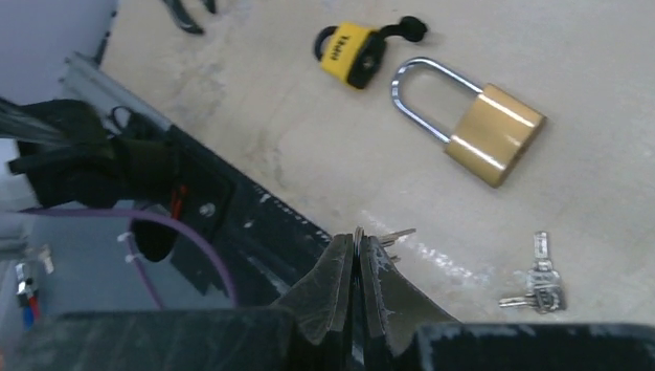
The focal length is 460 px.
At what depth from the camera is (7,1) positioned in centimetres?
58.7

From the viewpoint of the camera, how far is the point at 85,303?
0.599 metres

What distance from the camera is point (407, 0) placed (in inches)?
13.82

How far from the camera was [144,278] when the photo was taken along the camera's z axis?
20.59 inches

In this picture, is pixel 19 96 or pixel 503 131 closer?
pixel 503 131

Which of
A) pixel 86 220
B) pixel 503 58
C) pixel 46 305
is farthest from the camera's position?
pixel 46 305

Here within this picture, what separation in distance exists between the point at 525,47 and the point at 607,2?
0.054 metres

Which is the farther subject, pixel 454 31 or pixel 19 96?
pixel 19 96

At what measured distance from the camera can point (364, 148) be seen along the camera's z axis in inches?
14.55

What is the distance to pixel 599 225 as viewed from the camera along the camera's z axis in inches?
10.45

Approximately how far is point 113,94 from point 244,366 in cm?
63.6

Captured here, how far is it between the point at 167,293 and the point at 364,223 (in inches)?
10.03

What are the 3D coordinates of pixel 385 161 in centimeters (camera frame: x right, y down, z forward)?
(4.6, -1.9, 35.7)

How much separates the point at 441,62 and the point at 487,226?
0.126 m

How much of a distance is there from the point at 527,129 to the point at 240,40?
30.7cm

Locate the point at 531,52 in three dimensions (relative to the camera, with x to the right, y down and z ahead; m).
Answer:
(0.137, -0.089, 0.293)

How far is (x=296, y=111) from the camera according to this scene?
0.415 m

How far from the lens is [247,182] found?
0.444m

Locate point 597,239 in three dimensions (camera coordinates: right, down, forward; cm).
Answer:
(16.6, 3.3, 26.5)

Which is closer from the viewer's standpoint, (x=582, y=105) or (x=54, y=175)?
(x=582, y=105)

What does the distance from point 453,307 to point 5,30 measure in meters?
0.639

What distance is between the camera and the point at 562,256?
0.278m

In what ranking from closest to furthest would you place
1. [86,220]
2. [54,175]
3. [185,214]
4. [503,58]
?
[503,58], [54,175], [185,214], [86,220]
